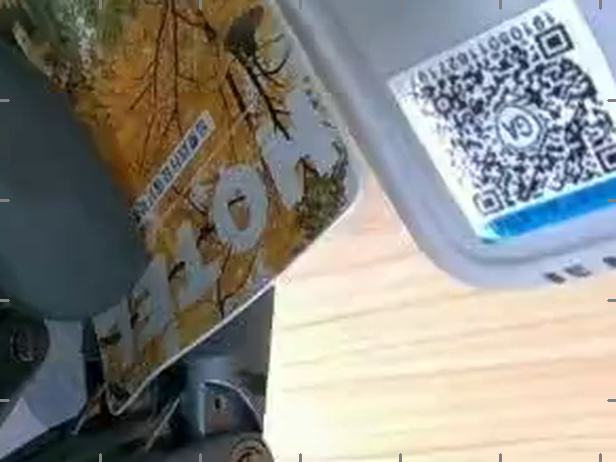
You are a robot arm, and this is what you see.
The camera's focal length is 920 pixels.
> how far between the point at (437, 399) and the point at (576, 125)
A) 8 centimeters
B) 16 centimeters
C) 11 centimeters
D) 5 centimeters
A
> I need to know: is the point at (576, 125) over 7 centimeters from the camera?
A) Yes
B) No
A
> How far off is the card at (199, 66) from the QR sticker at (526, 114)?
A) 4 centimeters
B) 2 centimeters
A
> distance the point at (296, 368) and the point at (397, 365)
2 centimeters
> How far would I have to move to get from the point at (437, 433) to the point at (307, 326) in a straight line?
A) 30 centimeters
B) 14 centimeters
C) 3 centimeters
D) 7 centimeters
C
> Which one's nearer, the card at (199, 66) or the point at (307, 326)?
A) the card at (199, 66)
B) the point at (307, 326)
A
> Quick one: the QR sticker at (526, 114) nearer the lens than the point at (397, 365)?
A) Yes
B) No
A
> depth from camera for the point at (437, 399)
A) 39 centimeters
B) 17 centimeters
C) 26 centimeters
B
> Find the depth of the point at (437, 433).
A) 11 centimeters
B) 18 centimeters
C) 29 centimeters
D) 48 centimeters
B
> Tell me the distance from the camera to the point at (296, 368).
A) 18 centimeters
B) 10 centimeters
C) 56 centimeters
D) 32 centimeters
A
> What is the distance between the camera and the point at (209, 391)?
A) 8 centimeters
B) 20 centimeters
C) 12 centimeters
C
